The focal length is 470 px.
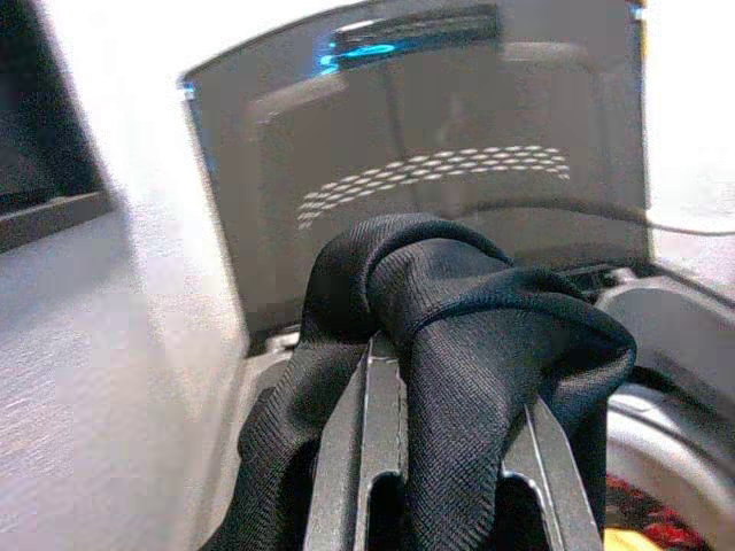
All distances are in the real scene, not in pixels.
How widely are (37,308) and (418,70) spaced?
0.373 meters

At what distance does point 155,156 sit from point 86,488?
352mm

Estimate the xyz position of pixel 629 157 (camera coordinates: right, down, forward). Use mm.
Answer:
(256, -108, 443)

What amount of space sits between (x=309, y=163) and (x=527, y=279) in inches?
14.07

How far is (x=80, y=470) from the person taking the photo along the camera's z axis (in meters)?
0.382

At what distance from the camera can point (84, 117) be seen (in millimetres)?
493

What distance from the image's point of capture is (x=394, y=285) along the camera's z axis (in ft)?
0.313

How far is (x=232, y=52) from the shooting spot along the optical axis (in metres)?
0.393

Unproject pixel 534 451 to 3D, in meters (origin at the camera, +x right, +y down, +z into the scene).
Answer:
(0.024, 0.027, 0.066)

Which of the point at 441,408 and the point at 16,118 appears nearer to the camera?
the point at 441,408

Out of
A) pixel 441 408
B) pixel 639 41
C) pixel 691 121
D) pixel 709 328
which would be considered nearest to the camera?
pixel 441 408

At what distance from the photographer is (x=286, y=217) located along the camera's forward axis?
434mm

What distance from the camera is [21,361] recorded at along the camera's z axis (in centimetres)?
33.6

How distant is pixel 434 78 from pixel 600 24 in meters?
0.162

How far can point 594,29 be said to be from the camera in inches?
16.45

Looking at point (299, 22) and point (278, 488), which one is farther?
point (299, 22)

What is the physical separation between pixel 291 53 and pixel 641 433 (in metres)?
0.486

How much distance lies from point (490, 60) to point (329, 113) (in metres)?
0.155

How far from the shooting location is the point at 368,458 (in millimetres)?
65

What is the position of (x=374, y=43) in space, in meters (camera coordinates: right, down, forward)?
(0.007, -0.196, 0.397)

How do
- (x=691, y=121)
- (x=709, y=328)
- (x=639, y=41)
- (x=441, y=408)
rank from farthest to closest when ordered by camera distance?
(x=691, y=121), (x=639, y=41), (x=709, y=328), (x=441, y=408)

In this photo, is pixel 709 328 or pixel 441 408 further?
pixel 709 328

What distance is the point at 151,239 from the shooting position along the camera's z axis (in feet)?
1.853
